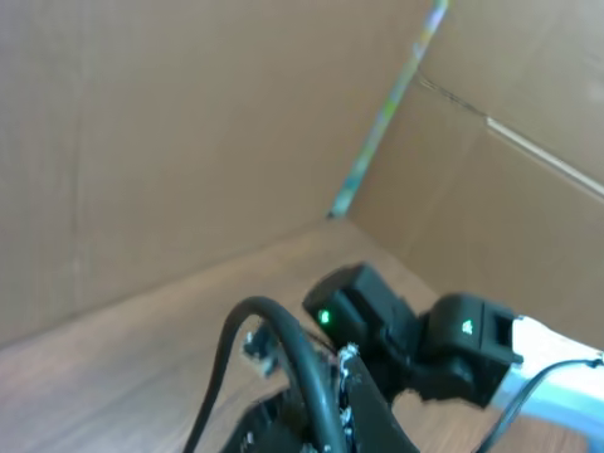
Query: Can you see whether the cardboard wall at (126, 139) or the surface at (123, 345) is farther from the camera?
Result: The surface at (123, 345).
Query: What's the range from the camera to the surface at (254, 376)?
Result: 71.2 centimeters.
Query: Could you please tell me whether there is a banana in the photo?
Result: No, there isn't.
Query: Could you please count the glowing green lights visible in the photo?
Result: Two green lights.
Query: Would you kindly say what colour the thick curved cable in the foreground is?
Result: The thick curved cable is black.
